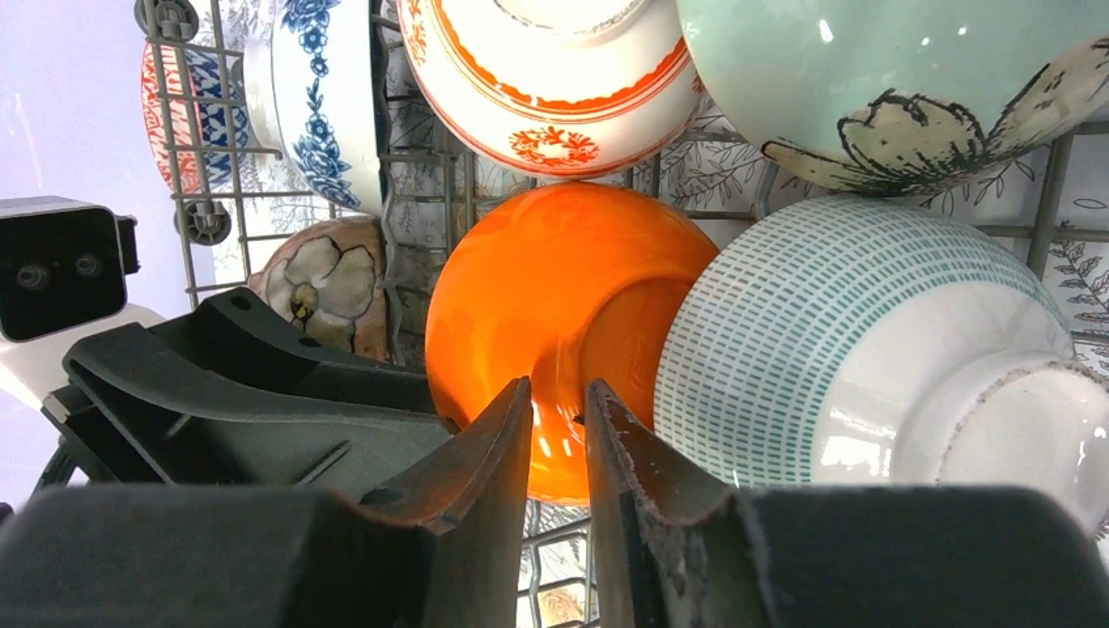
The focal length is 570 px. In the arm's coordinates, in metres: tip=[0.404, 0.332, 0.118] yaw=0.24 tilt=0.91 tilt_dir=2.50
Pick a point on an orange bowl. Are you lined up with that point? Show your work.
Orange bowl: pixel (572, 271)
Spot straight below the gripper: (575, 382)
Error right in the picture ~ -0.008 m
Error up in the picture ~ 0.029 m
Picture right, in the arm's axes = (cos(yaw), sin(yaw)) = (cos(0.24), sin(0.24)) = (0.971, 0.238)
Picture up, in the arm's axes = (-sin(yaw), cos(yaw)) = (-0.238, 0.971)
Move = error right * picture right + error up * picture up = -0.008 * (0.971, 0.238) + 0.029 * (-0.238, 0.971) = (-0.015, 0.026) m
New position = tip + move = (0.404, 0.332) + (-0.015, 0.026) = (0.389, 0.358) m
Distance to move = sqrt((-0.015)**2 + 0.026**2) = 0.030 m
Lined up (within 0.02 m)? 0.030 >= 0.02, so no
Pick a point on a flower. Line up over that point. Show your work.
Flower: pixel (321, 284)
Spot straight below the gripper: (575, 382)
Error right in the picture ~ -0.166 m
Error up in the picture ~ 0.010 m
Picture right, in the arm's axes = (cos(yaw), sin(yaw)) = (cos(0.24), sin(0.24)) = (0.971, 0.238)
Picture up, in the arm's axes = (-sin(yaw), cos(yaw)) = (-0.238, 0.971)
Move = error right * picture right + error up * picture up = -0.166 * (0.971, 0.238) + 0.010 * (-0.238, 0.971) = (-0.164, -0.030) m
New position = tip + move = (0.404, 0.332) + (-0.164, -0.030) = (0.240, 0.302) m
Distance to move = sqrt((-0.164)**2 + (-0.030)**2) = 0.167 m
Lined up before the move (within 0.02 m)? 0.167 >= 0.02, so no
